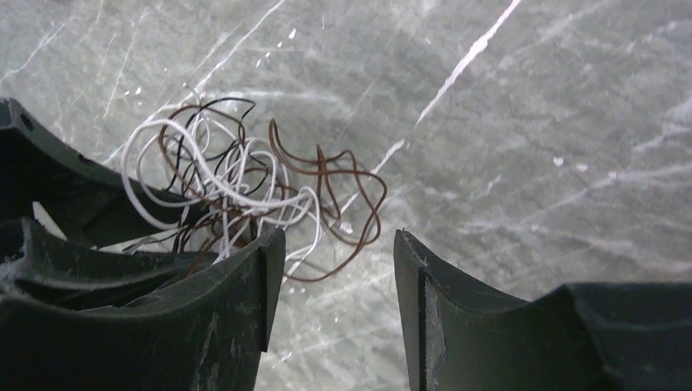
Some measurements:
| more distant of the surface at (104, 111) / the surface at (385, 344) | The surface at (104, 111) |
| the surface at (104, 111) distance from the surface at (385, 344) | 29 cm |
| greater camera distance (the surface at (429, 94), the surface at (249, 213)) | The surface at (249, 213) |
